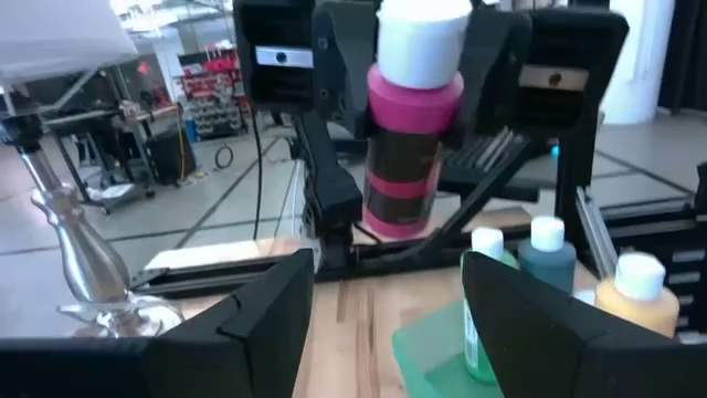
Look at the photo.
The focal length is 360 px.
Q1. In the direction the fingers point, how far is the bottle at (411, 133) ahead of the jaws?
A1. Still 1.0 inches.

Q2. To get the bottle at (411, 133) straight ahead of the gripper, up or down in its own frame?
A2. You'd move up.

